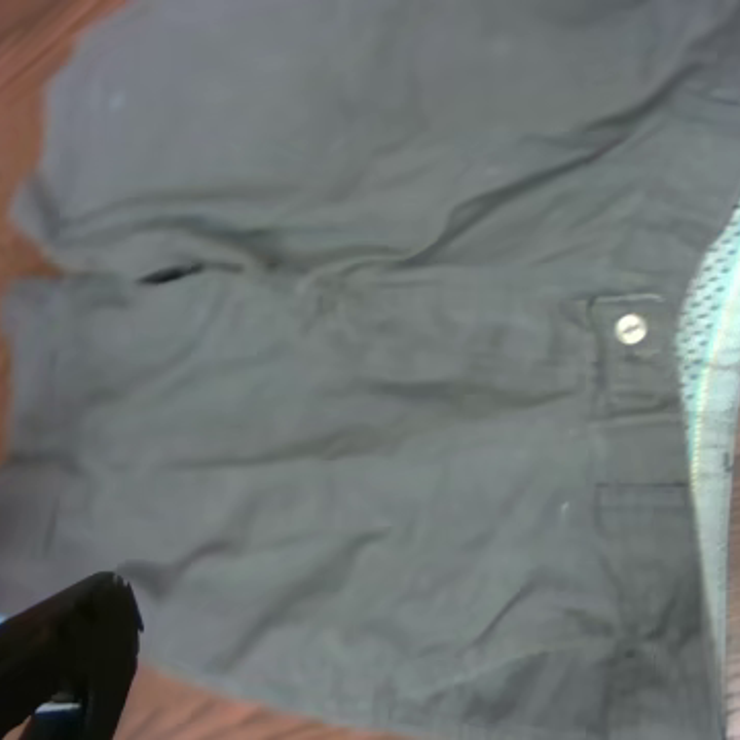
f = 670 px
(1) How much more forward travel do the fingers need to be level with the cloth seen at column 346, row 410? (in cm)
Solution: roughly 30.2 centimetres
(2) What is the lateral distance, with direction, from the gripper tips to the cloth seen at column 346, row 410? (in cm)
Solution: 6.7 centimetres to the left
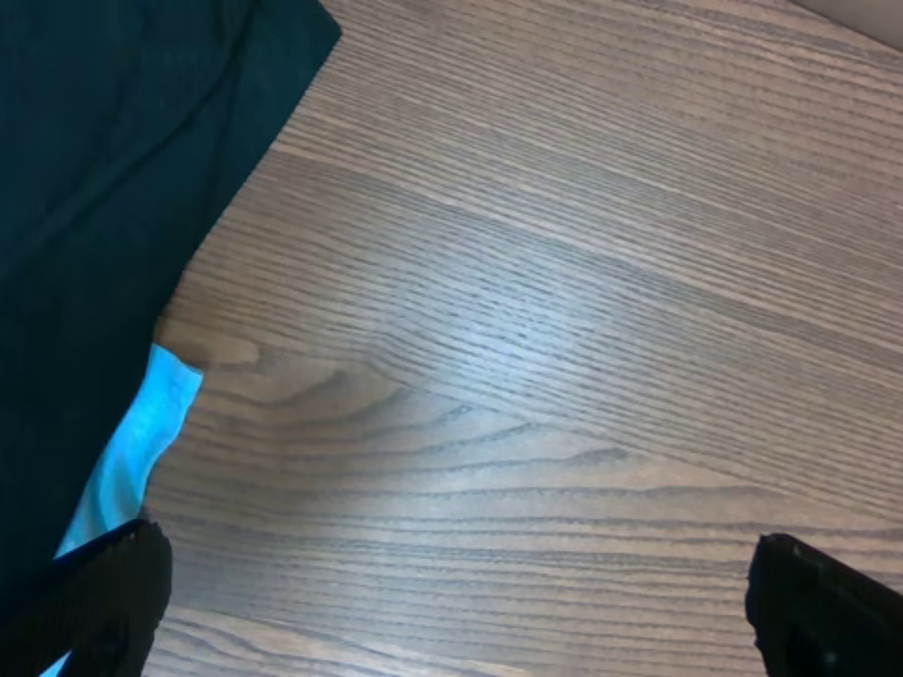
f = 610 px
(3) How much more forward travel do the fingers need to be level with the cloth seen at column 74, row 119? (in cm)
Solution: roughly 18.9 centimetres
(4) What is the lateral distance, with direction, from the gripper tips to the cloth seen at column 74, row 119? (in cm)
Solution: 15.8 centimetres to the left
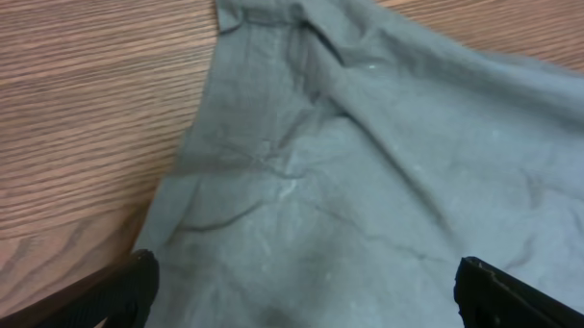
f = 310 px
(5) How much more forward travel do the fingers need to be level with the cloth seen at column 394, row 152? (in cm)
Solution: roughly 14.1 centimetres
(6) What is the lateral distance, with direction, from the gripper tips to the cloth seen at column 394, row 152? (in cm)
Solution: 6.5 centimetres to the right
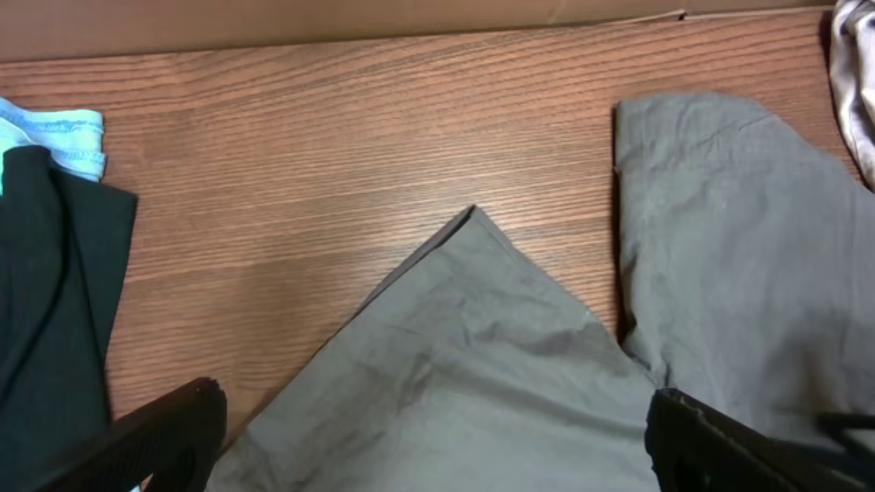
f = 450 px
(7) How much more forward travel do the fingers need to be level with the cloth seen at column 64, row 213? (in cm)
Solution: roughly 19.8 centimetres
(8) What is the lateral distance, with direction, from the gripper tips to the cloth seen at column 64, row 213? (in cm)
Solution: 24.6 centimetres to the left
